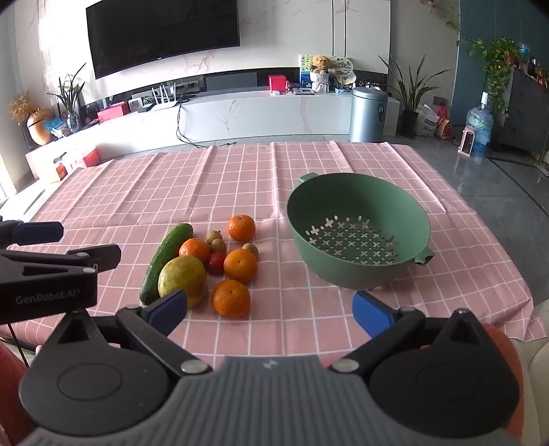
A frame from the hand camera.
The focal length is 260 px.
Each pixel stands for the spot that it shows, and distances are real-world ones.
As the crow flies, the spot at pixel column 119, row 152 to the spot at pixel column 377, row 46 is 7.5 feet.
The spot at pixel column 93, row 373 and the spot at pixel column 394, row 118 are 7.1 feet apart.
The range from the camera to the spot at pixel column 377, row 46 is 5.1 feet.
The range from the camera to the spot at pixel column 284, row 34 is 4.9 feet.
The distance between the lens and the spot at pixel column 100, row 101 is 5.6 feet.
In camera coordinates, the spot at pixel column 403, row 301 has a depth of 1.0 feet.
